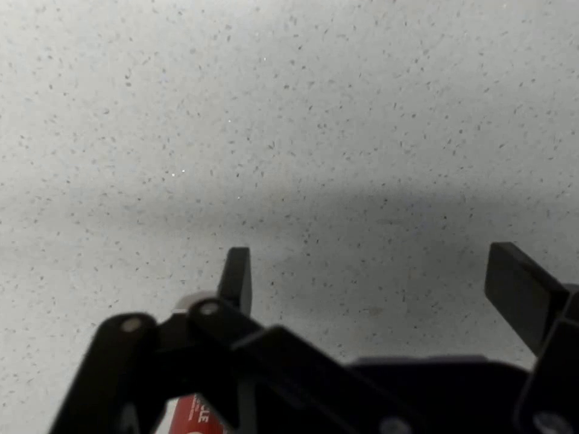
> For this image, determine the depth of the red can at x=193, y=416. Report lengths in cm.
31.0 cm
> Guess how far point x=355, y=70 is from the lens. Report lengths in cm.
28.6 cm
> Depth reading at point x=331, y=172 (cm)?
30.4 cm
> The red can at x=193, y=416 is how far from point x=101, y=266 (cm)?
12.4 cm
> Say which is more distant from the camera: point x=101, y=266 or point x=186, y=22.
point x=101, y=266
